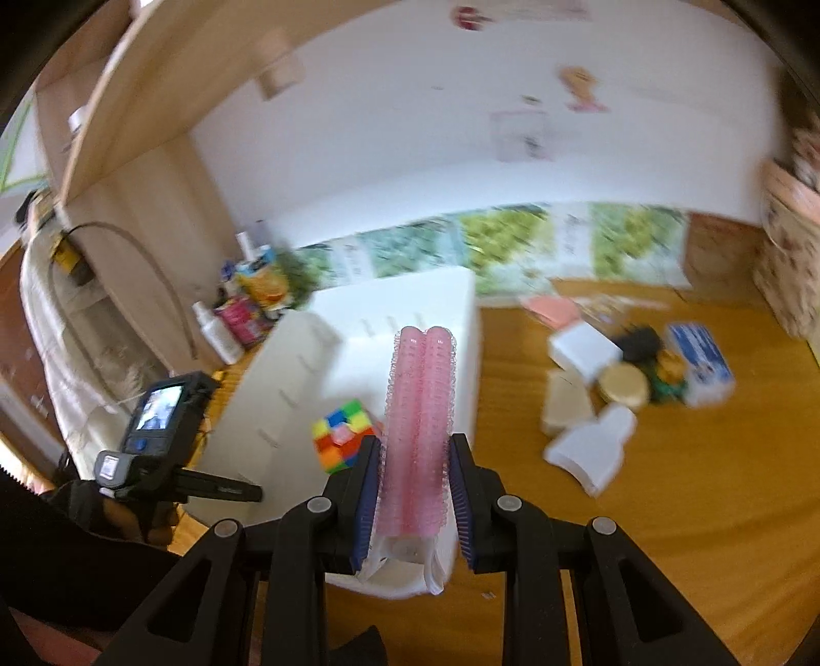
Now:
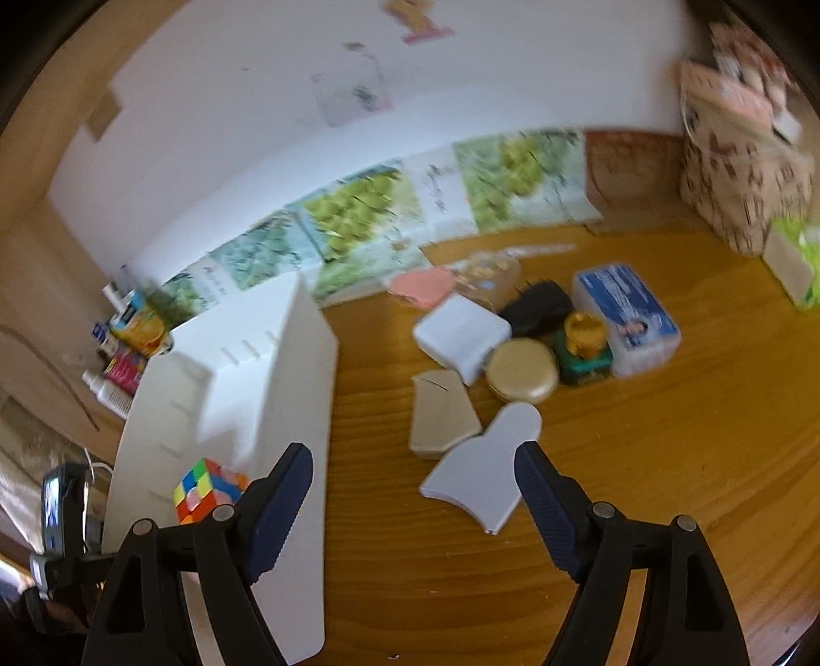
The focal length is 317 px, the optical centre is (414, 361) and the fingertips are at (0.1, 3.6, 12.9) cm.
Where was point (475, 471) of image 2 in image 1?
[592, 449]
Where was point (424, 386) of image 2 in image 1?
[558, 381]
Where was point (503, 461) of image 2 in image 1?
[610, 446]
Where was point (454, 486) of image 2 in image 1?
[577, 456]
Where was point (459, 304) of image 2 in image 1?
[586, 328]
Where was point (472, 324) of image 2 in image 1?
[595, 345]
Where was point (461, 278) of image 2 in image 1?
[586, 310]
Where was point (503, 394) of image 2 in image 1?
[610, 398]
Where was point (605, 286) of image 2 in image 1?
[687, 336]
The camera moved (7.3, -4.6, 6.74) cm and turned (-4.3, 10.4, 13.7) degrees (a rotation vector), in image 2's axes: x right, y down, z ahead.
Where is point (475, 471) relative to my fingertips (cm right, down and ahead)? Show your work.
Match in image 1: (592, 449)
Lens distortion: noticeable, but triangulation still works here
With the camera's turn undone = (592, 449) rotated by (4.3, -10.4, -13.7) degrees = (533, 384)
Disparity in y = 384 - 471 = -87 px
Pixels from centre = 384 - 361 = 23 px
Depth = (focal length · move down - pixels from centre · move ahead) / disparity = (317 · (-4.6) - 23 · 6.74) / (-87) = (-1458.2 - 155.02) / (-87) = -1613.22 / (-87) = 18.5 cm
Right of the camera ≈ 3.8 cm
Down from the camera ≈ 6.8 cm
Offset = (right, down, depth) - fingertips = (3.8, 6.8, 18.5) - (0.1, 3.6, 12.9) = (3.7, 3.2, 5.6) cm
Between the fingers? no
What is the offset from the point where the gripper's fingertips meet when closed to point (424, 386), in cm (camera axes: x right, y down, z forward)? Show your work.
Match in image 1: (558, 381)
Lens distortion: too large to triangulate
Estimated depth ≈ 22.1 cm
Right of the camera = (x - centre x) · depth / focal length = (424 - 414) · 22.1 / 317 = 0.7 cm
Down from the camera = (y - centre y) · depth / focal length = (386 - 361) · 22.1 / 317 = 1.7 cm
Offset = (right, down, depth) - fingertips = (0.7, 1.7, 22.1) - (0.1, 3.6, 12.9) = (0.6, -1.9, 9.2) cm
Between the fingers? no
